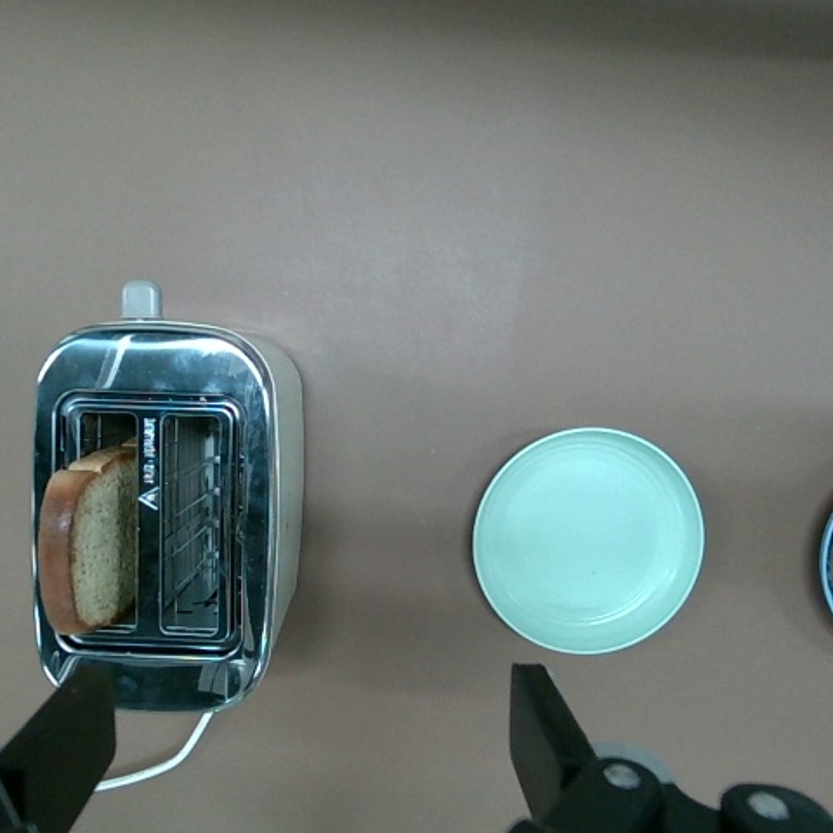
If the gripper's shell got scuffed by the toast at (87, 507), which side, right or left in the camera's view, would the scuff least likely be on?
right
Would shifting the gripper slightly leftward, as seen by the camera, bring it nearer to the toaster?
yes
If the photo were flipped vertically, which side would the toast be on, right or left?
left
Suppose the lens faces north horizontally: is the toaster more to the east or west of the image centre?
west
